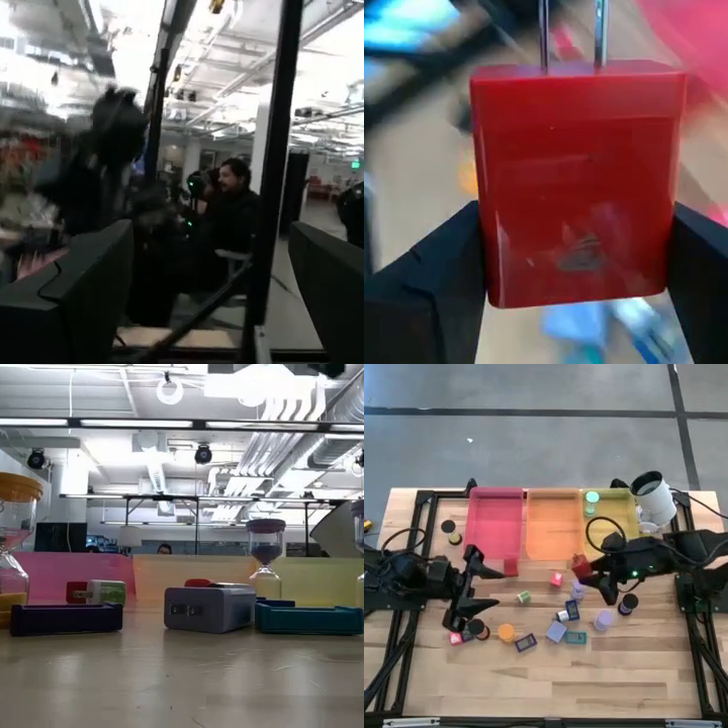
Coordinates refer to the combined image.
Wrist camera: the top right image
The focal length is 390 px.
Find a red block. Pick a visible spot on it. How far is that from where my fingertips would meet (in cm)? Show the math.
Where the fingertips would meet: at (580, 213), depth ≈ 10.9 cm
Red block: at (574, 177), depth ≈ 8.3 cm
Forward = object depth - fingertip depth = 8.3 - 10.9 = -2.6 cm
Right of the fingertips ≈ -0.4 cm
Down from the fingertips ≈ -1.2 cm
Total distance = √(forward² + right² + down²) = √((-2.6)² + (-0.4)² + (-1.2)²) = 2.9 cm
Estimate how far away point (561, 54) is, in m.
0.560
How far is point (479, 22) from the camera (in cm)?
67.5
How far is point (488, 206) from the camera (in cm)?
8.4
